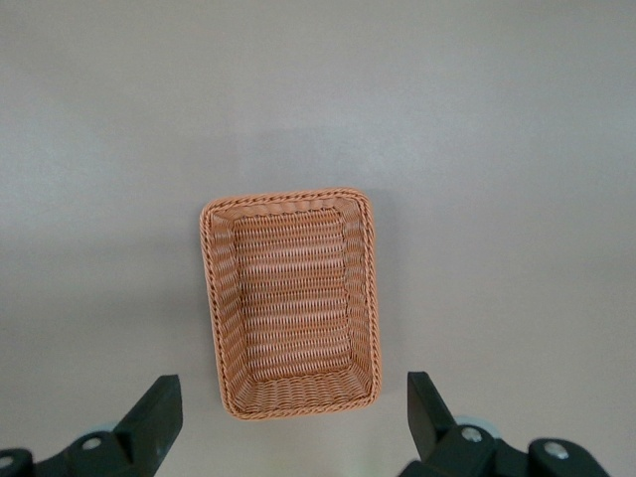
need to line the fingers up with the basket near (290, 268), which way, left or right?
From what I can see, left.

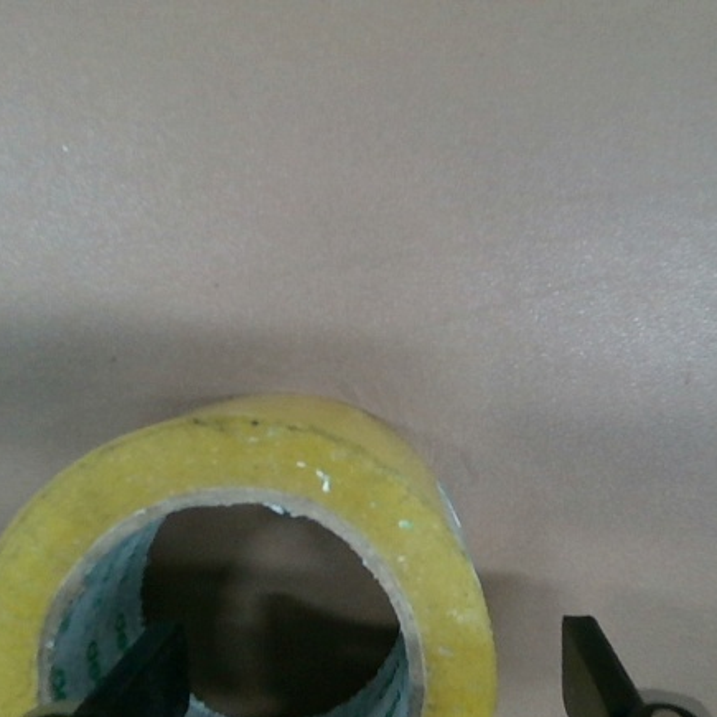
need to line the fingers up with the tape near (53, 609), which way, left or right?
From what I can see, left.

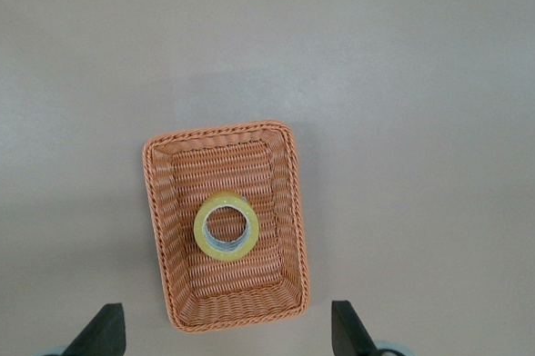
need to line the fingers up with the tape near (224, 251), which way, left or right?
From what I can see, left.

